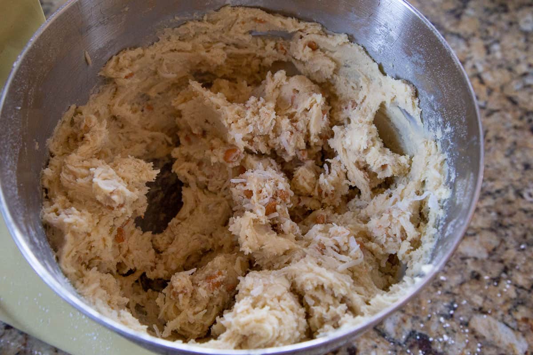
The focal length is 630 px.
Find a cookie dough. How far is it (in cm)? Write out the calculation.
Position in the image: (243, 186)
Opposite edges: (45, 195), (442, 173)
Span in pixels = sqrt((442 - 45)^2 + (195 - 173)^2) = 398 px
Physical span ≈ 19.0 cm
Depth = focal length * physical span / span in pixels = 630 * 19.0 / 398 = 30.1 cm
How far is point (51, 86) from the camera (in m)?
0.274
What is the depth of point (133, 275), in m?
0.294
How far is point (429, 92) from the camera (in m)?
0.284
